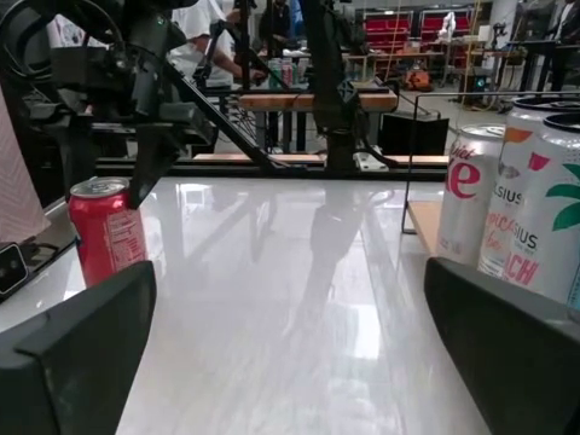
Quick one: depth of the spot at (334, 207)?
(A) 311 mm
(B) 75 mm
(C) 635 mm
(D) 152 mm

C

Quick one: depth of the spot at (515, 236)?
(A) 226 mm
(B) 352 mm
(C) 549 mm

A

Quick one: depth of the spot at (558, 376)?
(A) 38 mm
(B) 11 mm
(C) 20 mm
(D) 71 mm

D

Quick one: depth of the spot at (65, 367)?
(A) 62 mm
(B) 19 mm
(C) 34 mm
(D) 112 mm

A

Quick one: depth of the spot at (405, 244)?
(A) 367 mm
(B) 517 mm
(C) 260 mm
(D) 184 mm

B

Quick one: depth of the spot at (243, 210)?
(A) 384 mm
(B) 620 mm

B

